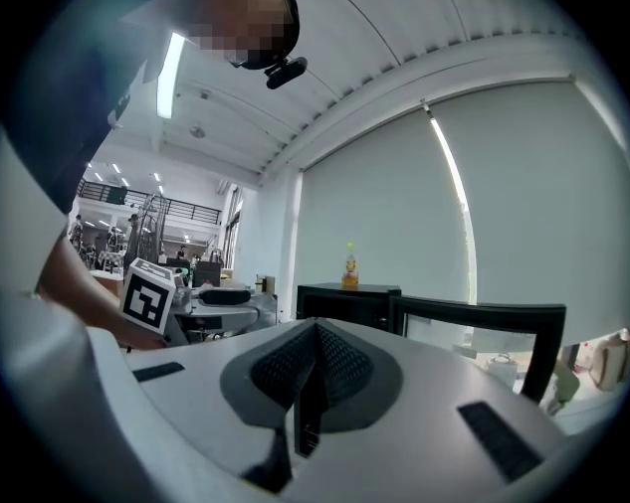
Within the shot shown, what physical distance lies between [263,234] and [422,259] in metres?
2.16

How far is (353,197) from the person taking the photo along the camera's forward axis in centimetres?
135.0

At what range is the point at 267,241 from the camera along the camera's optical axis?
2.19m

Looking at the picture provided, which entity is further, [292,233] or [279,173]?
[279,173]

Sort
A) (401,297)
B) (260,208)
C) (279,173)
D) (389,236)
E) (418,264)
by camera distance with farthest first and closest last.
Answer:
(260,208) > (279,173) > (389,236) > (418,264) > (401,297)

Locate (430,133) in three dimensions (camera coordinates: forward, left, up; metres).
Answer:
(0.807, -0.905, 0.933)

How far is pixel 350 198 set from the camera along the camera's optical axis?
1.38m

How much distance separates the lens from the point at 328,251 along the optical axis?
60.15 inches

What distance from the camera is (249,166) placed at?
8.206ft

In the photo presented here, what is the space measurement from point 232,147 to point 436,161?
8.894 feet

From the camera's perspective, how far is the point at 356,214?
1.31 meters

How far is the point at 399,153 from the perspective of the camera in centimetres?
101.8

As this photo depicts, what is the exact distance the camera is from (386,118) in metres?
1.06

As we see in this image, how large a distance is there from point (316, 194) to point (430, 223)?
130.3cm

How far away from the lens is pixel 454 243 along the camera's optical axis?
721 millimetres

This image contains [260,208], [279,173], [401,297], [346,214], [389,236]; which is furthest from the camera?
[260,208]

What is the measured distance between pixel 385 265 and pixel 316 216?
98.3 cm

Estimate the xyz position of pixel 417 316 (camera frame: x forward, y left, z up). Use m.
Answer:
(0.309, -0.252, -0.162)

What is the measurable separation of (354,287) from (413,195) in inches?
34.32

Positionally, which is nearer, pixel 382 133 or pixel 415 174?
pixel 415 174

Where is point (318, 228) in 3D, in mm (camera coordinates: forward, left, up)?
(1673, -45, 264)

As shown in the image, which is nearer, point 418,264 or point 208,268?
point 418,264

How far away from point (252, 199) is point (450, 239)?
341.6 centimetres
